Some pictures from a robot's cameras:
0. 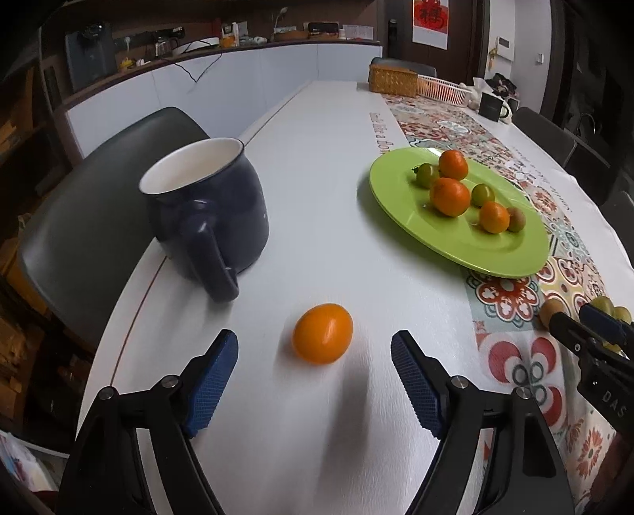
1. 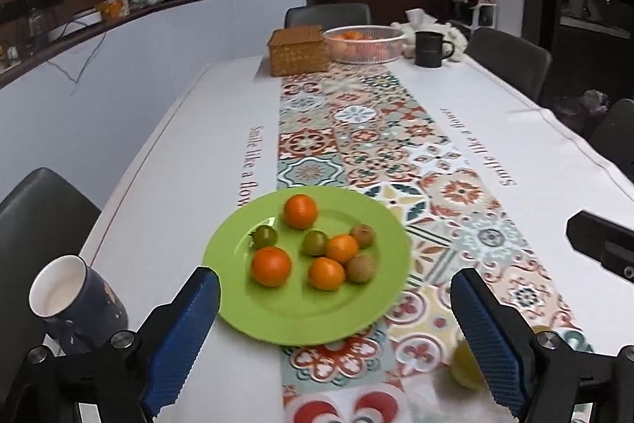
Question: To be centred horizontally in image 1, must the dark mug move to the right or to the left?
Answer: left

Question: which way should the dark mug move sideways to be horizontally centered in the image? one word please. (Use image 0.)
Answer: right

